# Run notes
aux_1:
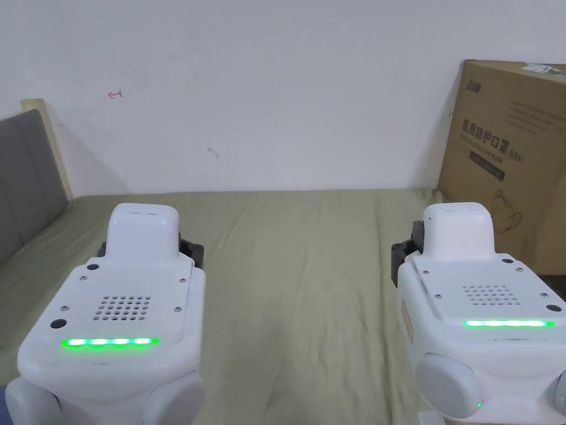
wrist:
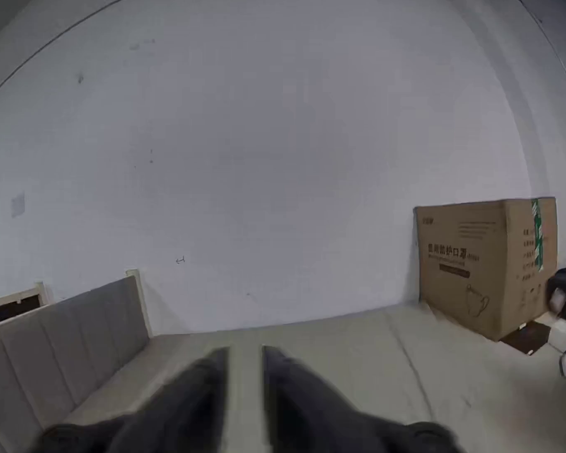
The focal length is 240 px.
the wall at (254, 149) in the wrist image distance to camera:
43.8 inches.
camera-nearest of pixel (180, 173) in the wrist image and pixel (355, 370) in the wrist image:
Pixel (355, 370) in the wrist image.
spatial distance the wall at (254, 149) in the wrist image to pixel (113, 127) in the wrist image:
34.1 inches.
